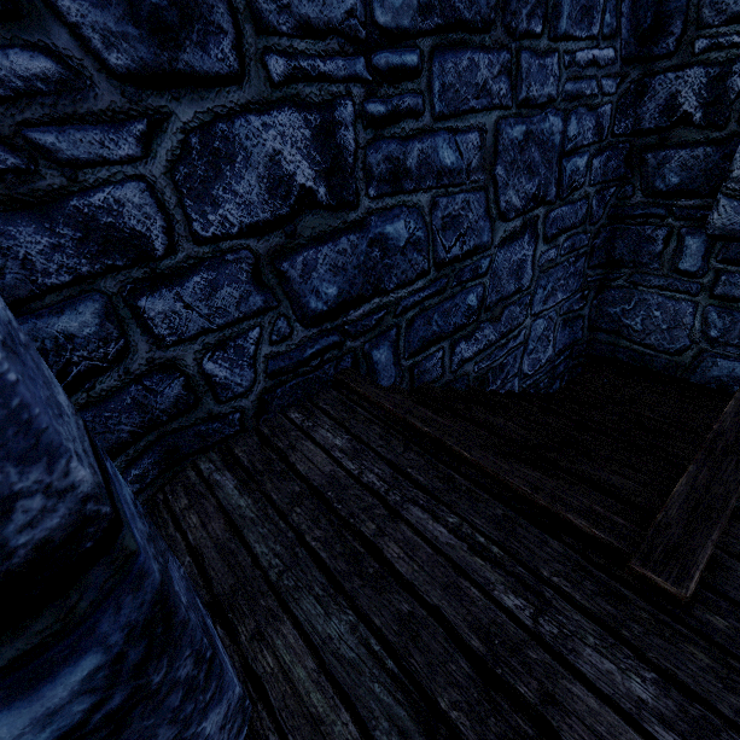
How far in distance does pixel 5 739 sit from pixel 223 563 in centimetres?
112

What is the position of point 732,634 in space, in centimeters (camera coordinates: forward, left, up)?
(121, -114, -83)

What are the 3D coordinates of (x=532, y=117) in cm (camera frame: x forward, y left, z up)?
(331, -140, 217)

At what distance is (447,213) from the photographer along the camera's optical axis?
3.04m

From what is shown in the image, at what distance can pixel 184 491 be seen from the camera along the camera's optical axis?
6.42 feet

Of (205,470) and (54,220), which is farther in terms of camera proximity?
(205,470)

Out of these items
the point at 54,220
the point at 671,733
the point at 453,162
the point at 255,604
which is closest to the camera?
the point at 671,733

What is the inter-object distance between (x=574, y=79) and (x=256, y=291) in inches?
140

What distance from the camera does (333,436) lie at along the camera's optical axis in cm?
219

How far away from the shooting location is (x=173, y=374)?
2106 mm

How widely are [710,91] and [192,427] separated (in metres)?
5.65

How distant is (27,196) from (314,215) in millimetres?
1313

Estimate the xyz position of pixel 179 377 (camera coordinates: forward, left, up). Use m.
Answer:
(2.13, 1.05, -0.04)

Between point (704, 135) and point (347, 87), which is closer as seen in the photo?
point (347, 87)

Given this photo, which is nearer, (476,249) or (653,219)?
(476,249)

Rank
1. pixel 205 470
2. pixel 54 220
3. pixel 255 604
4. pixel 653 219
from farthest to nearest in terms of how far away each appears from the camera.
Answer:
pixel 653 219 → pixel 205 470 → pixel 54 220 → pixel 255 604

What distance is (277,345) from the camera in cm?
246

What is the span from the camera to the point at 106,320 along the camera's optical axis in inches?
71.8

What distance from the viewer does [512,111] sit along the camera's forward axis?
3.12m

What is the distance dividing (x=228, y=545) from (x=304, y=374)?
1251 mm

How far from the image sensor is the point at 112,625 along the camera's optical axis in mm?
608

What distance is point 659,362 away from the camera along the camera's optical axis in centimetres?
524

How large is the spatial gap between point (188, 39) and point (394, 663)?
255cm
